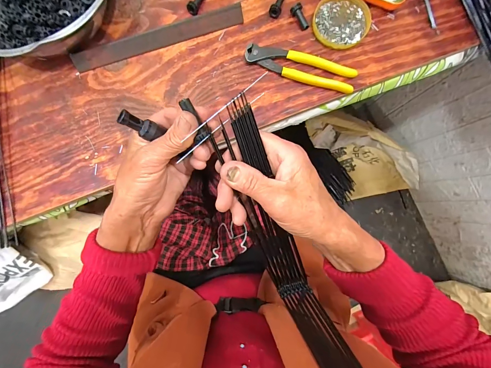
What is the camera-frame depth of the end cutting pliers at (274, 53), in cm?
37.9
